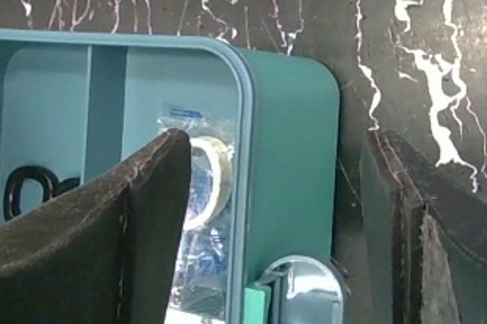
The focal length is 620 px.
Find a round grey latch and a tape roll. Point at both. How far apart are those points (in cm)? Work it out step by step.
Round grey latch: pixel (309, 291), depth: about 24.5 cm
Tape roll: pixel (218, 152), depth: about 25.2 cm
Gap in the image plane: about 6.6 cm
Depth gap = 25.2 - 24.5 = 0.7 cm
Distance = sqrt(gap in the image plane^2 + depth gap^2) = sqrt(6.6^2 + 0.7^2) = 6.6 cm
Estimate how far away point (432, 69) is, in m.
0.33
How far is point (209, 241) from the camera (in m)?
0.25
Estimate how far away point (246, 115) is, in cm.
23.1
